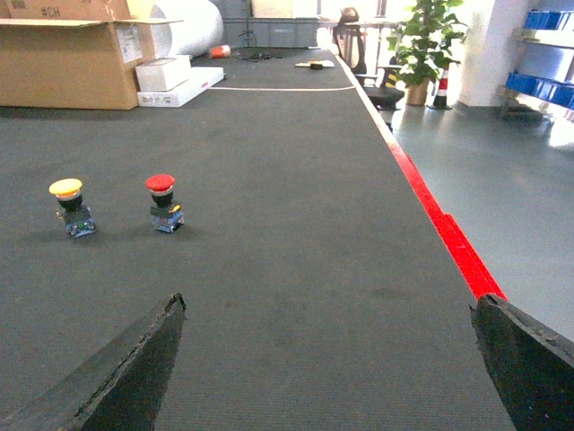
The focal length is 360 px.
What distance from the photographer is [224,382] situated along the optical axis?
0.33 m

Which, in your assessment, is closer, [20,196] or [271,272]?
[271,272]

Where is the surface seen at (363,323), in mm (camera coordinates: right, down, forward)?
(76, 107, 385)

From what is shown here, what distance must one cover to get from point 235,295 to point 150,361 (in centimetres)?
34.6

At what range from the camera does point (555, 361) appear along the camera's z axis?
2.88 inches

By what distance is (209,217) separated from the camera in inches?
22.59

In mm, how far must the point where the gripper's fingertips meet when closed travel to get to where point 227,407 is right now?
254

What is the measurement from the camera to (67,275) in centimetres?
44.9

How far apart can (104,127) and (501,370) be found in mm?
1118

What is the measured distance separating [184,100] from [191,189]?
0.69 metres

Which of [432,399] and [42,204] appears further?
[42,204]

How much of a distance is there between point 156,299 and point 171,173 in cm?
37.9

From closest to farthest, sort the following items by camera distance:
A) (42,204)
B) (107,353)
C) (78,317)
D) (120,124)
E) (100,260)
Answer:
1. (107,353)
2. (78,317)
3. (100,260)
4. (42,204)
5. (120,124)

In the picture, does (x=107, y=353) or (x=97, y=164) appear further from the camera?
(x=97, y=164)

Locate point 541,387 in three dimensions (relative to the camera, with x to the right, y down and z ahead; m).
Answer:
(0.053, 0.035, 0.076)

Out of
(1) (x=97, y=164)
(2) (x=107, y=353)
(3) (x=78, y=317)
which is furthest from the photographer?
(1) (x=97, y=164)

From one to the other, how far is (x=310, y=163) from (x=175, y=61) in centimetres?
78.2

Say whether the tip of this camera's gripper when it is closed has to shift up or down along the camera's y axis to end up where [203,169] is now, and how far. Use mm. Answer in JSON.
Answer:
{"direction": "up", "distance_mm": 136}

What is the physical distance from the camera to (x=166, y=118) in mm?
1073

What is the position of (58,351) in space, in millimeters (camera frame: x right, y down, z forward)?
(-230, 126, 353)

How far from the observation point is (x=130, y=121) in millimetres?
1042

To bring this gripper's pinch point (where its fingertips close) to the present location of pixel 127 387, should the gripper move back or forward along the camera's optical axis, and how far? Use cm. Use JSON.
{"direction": "back", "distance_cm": 2.9}

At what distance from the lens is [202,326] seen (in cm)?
38.0

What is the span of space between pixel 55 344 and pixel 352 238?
379mm

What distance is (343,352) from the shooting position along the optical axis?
353 millimetres

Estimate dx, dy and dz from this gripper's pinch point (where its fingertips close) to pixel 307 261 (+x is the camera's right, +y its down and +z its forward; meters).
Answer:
(0.010, 0.028, 0.376)

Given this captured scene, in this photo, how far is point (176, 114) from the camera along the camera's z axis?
1.11 m
